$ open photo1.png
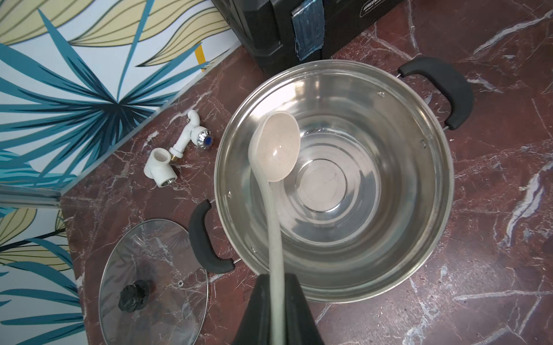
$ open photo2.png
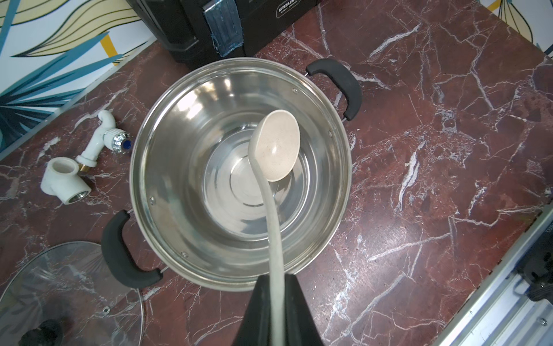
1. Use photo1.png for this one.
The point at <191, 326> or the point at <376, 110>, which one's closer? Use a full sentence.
In the comparison between the point at <376, 110> and the point at <191, 326>, the closer to the camera is the point at <376, 110>.
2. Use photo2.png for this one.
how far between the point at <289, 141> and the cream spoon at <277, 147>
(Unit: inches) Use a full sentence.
The estimated distance from the cream spoon at <277, 147> to the point at <289, 141> is 0.7 inches.
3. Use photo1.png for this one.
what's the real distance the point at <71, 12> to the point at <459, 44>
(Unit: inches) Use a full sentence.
The vector from the point at <71, 12> to the point at <459, 44> has a length of 24.3 inches.
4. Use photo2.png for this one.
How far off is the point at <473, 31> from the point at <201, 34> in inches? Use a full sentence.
Between the point at <201, 34> and the point at <473, 31>, the distance is 20.5 inches.
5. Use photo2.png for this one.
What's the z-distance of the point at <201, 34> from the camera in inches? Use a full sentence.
The point at <201, 34> has a depth from the camera of 10.2 inches.
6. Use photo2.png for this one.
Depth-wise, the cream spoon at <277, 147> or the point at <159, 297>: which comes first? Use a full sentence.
Looking at the cream spoon at <277, 147> and the point at <159, 297>, the camera sits closer to the cream spoon at <277, 147>.
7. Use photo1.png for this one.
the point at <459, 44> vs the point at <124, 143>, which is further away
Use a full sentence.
Of the point at <459, 44> and the point at <124, 143>, the one farther from the camera is the point at <124, 143>.
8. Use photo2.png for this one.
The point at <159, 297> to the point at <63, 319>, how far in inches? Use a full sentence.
The point at <159, 297> and the point at <63, 319> are 6.0 inches apart.
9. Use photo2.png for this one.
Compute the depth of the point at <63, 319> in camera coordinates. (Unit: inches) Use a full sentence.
The point at <63, 319> is at a depth of 12.1 inches.
